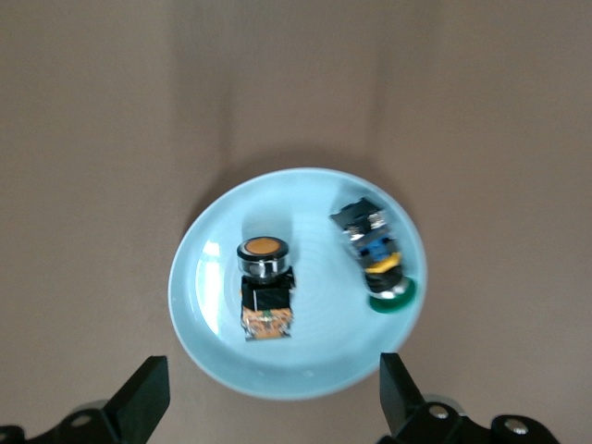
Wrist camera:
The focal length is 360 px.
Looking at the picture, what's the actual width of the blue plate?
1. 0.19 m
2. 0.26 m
1
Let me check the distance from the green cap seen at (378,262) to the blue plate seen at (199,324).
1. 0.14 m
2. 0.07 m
1
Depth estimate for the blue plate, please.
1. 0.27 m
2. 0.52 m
1
